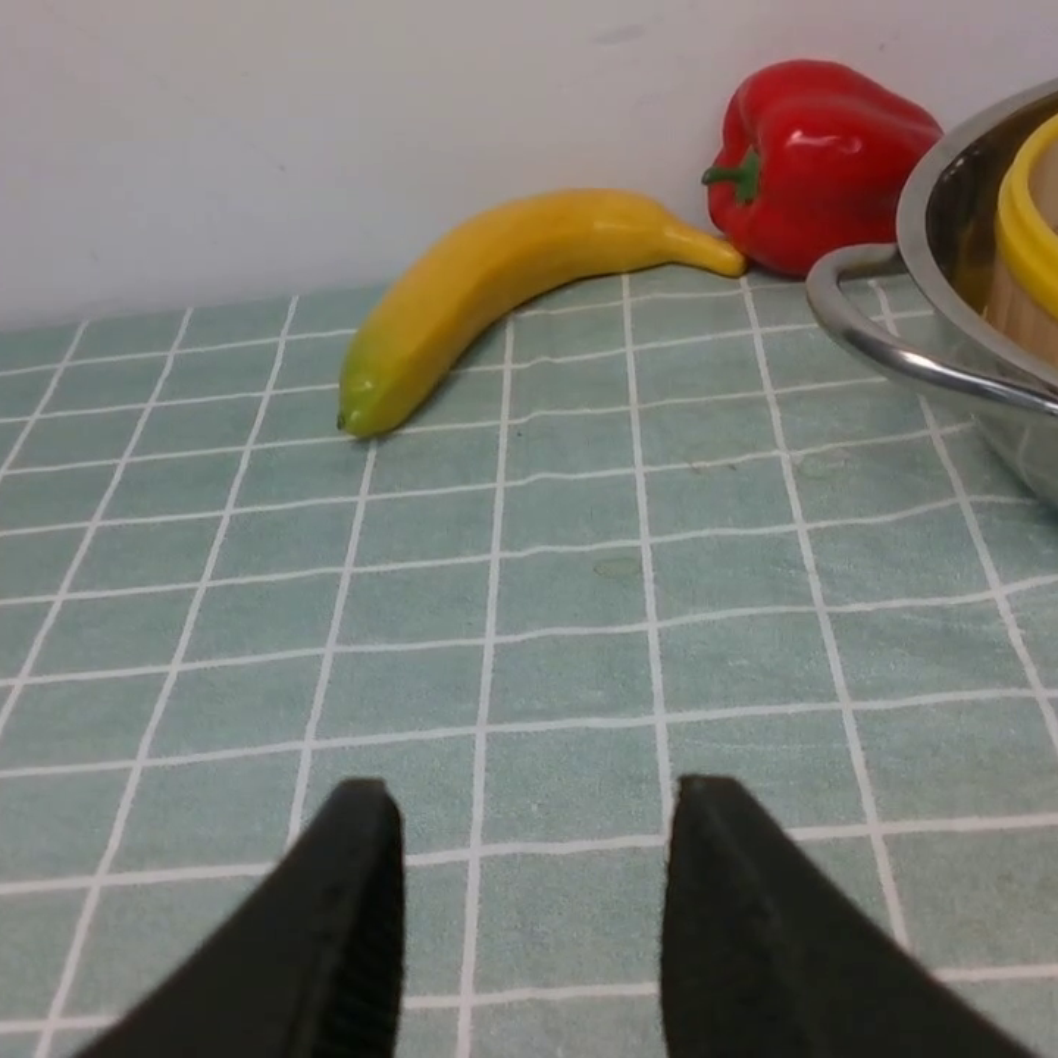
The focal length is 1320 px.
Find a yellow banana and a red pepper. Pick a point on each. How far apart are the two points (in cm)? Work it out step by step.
Yellow banana: at (554, 237), depth ≈ 51.8 cm
Red pepper: at (829, 137), depth ≈ 47.3 cm
Difference in the image plane ≈ 9.9 cm
Depth difference = 51.8 − 47.3 = 4.5 cm
Total distance = √(difference in the image plane² + depth difference²) = √(9.9² + 4.5²) = 10.9 cm
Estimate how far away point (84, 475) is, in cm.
47.7
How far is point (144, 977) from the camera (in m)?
0.300
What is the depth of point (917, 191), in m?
0.399
